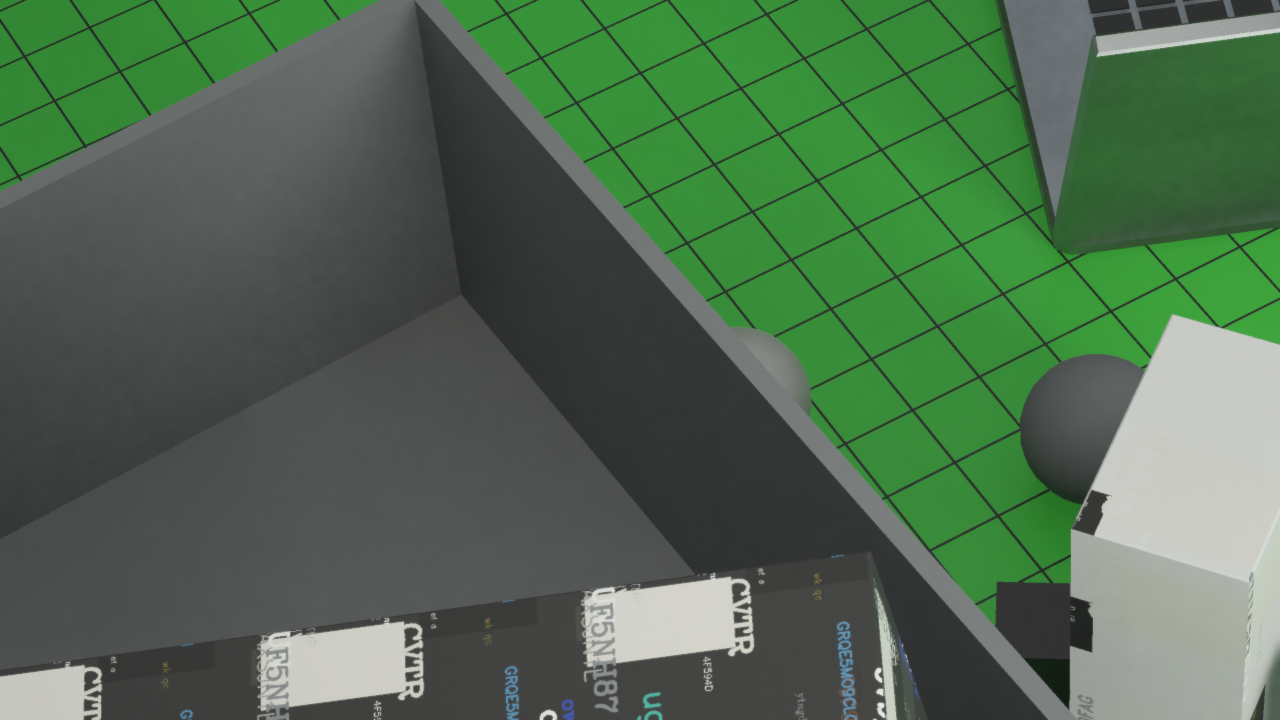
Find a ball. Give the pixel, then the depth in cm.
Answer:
(1076, 420), 159.1 cm

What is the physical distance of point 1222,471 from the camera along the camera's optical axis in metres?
1.422

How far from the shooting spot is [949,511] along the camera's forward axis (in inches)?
64.32

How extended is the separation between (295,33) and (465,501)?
0.265 meters

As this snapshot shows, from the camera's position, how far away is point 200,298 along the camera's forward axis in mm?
1628

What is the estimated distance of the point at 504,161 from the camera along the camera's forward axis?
1584 mm

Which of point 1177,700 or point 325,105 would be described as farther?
point 325,105

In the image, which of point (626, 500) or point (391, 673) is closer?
point (391, 673)

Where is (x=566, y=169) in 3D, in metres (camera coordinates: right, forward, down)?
(-0.026, 1.528, -0.067)

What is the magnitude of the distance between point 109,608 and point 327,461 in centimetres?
10.3

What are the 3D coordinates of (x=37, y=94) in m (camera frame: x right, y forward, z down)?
(-0.250, 1.805, -0.110)

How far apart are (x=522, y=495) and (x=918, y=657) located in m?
0.250

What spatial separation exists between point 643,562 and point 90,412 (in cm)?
21.6

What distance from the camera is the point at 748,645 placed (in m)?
1.228

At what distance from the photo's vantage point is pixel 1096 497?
141.9 centimetres

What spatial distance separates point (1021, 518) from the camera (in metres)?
1.629

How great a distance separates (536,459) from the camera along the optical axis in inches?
65.35
